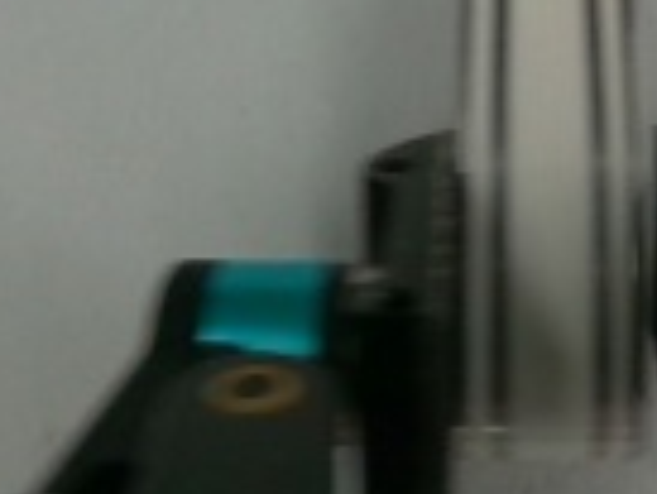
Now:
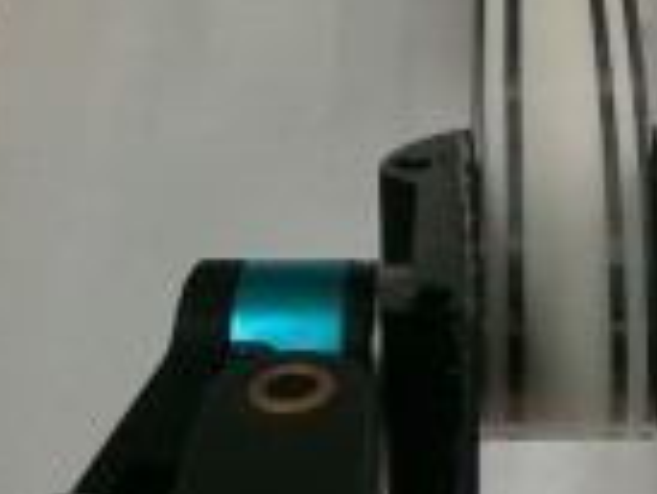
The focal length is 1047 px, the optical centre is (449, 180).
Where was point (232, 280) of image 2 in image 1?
on the gripper
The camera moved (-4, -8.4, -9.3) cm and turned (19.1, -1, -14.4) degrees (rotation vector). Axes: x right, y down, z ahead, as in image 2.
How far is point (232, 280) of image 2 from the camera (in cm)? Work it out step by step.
Match in image 1: it moves with the camera, so can't triangulate
Depth ≈ 7.5 cm
